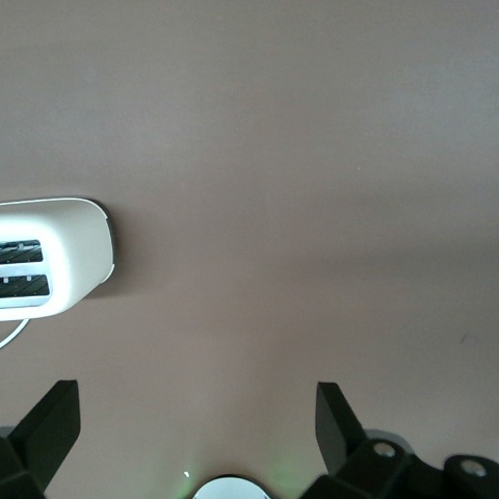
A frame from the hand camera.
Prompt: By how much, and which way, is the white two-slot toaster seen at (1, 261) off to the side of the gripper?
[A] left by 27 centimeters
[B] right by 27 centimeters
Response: [A] left by 27 centimeters

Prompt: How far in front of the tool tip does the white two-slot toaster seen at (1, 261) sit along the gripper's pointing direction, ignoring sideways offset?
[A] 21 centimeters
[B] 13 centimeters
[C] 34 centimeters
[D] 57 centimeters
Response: [C] 34 centimeters

